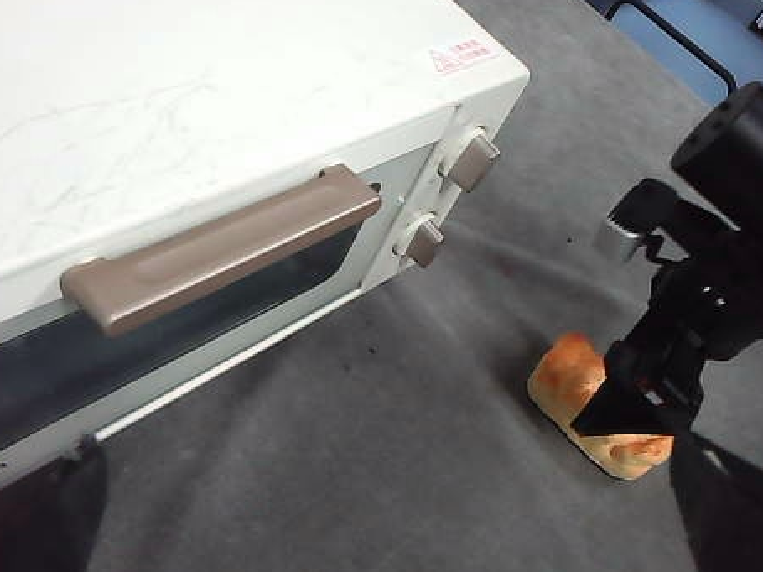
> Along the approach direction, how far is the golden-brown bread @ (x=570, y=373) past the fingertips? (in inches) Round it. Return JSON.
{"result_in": 14}
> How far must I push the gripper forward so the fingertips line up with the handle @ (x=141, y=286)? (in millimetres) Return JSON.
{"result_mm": 141}
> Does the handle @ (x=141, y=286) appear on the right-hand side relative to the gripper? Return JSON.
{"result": false}
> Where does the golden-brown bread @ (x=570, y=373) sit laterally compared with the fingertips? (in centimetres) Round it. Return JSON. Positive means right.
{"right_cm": 12}
